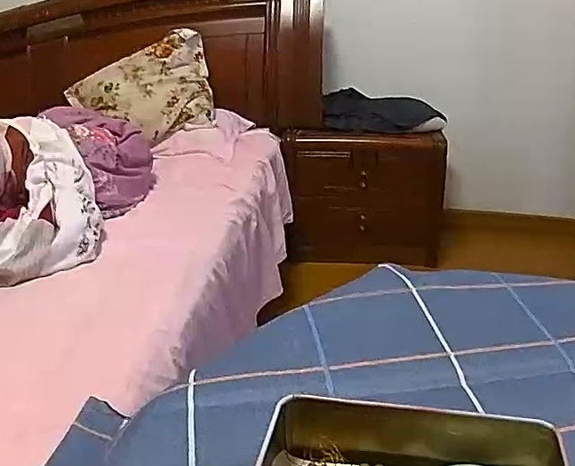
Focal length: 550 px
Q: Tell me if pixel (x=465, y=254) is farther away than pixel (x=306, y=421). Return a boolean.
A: True
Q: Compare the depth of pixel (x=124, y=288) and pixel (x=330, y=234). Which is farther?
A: Pixel (x=330, y=234)
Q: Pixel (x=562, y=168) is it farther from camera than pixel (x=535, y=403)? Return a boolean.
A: True
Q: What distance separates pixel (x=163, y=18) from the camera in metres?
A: 1.83 meters
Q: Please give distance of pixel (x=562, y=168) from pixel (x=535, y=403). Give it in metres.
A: 2.05 meters
